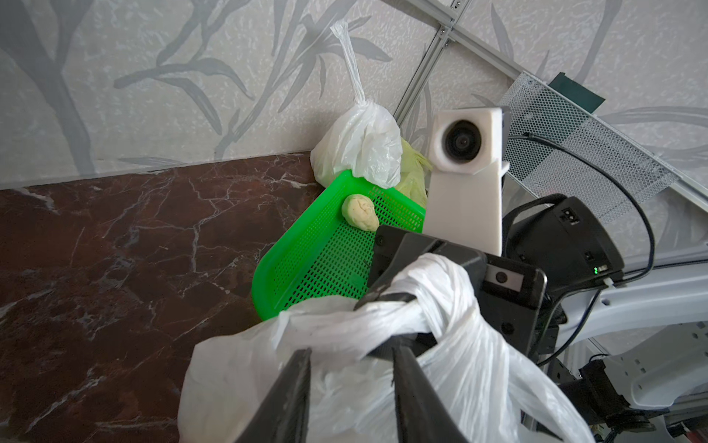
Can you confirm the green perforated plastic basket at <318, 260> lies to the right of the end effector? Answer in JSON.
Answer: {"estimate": false}
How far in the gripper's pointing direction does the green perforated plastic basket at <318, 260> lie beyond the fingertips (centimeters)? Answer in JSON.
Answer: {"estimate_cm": 31.8}
